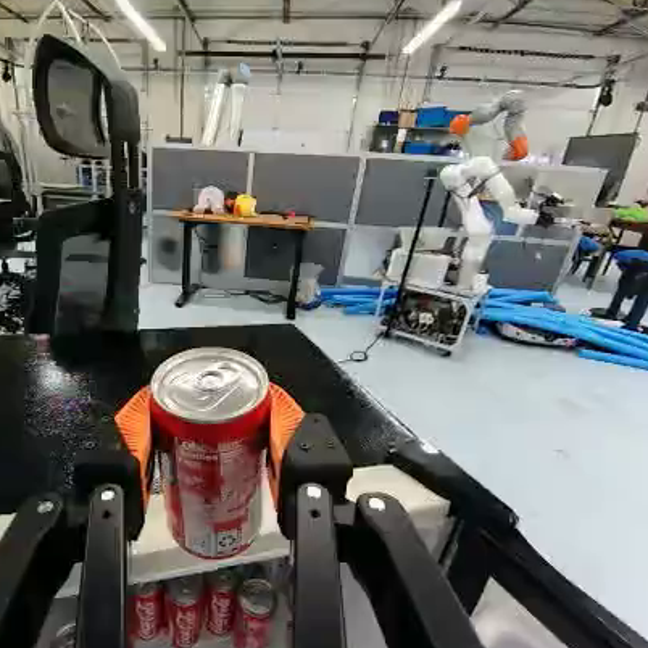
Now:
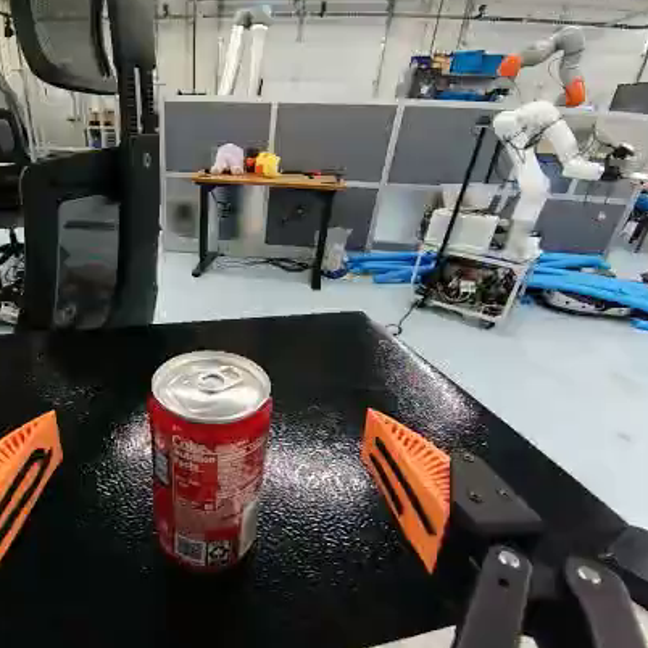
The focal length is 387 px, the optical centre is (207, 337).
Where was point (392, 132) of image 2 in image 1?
[357, 181]
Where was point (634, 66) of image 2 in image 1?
[584, 121]
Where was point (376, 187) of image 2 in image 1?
[344, 228]
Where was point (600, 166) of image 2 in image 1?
[535, 213]
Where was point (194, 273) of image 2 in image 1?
[177, 303]
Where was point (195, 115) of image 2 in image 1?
[181, 160]
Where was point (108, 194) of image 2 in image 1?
[102, 232]
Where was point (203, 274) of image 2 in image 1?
[186, 305]
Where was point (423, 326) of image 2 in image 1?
[387, 354]
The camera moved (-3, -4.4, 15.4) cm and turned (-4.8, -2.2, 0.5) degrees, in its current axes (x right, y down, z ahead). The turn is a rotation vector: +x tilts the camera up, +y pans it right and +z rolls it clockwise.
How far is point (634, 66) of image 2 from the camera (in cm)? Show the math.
Match in image 1: (584, 121)
Lens distortion: too large to triangulate
Depth: about 553.8 cm
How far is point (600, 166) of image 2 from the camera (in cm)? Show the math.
Match in image 1: (535, 213)
Lens distortion: too large to triangulate
Depth: about 194.2 cm
